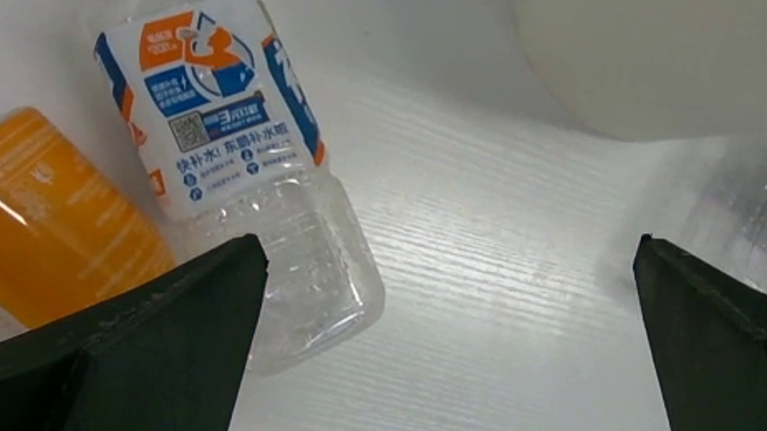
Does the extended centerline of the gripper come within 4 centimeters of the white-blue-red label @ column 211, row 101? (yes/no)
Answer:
no
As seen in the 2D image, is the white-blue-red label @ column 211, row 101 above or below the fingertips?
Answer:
above
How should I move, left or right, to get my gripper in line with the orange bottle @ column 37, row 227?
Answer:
left
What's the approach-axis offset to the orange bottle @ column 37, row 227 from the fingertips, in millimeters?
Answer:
36
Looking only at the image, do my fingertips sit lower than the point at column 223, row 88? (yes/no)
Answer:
yes
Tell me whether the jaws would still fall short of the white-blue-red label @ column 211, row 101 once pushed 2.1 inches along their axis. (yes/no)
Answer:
yes
